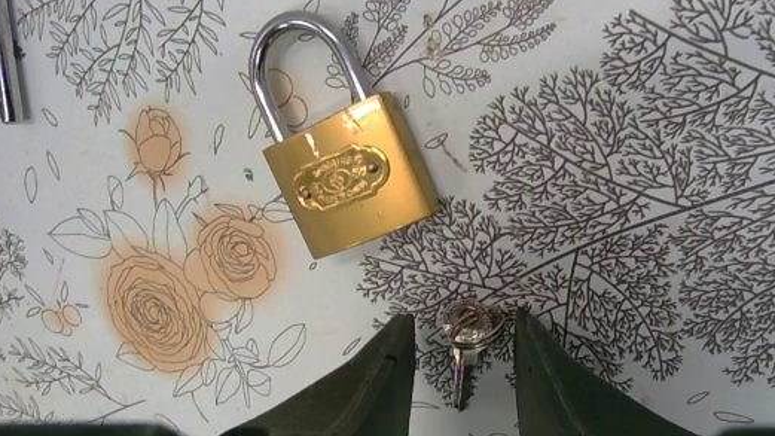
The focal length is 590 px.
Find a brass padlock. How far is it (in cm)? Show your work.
Pixel: (351, 173)
Opposite edges: (282, 16), (377, 235)
Apparent size = √((377 − 282)² + (235 − 16)²) = 239 px
Real size ≈ 5.7 cm
Distance = focal length × real size ÷ apparent size = 590 × 5.7 ÷ 239 = 14.1 cm
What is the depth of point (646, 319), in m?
0.142
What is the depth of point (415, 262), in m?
0.155
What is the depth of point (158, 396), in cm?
20.1
